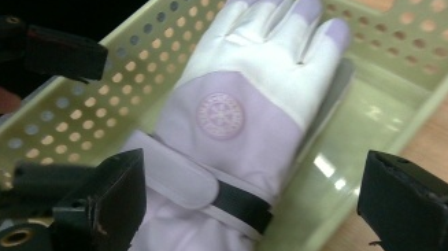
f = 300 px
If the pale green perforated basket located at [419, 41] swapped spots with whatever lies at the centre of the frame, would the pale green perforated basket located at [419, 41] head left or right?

Left.

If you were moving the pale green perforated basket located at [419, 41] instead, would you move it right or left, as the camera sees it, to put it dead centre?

Left.

